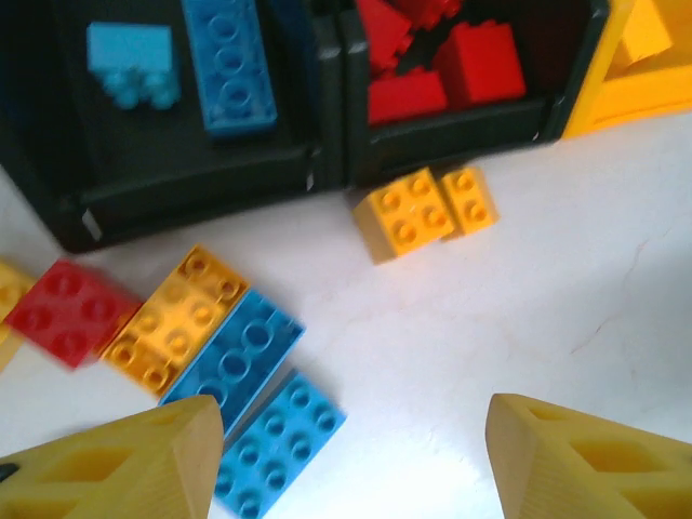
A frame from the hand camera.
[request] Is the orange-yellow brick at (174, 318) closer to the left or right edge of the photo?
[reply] Left.
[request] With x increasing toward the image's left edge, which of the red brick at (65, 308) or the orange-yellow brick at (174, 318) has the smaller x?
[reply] The orange-yellow brick.
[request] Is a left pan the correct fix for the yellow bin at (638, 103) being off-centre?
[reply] No.
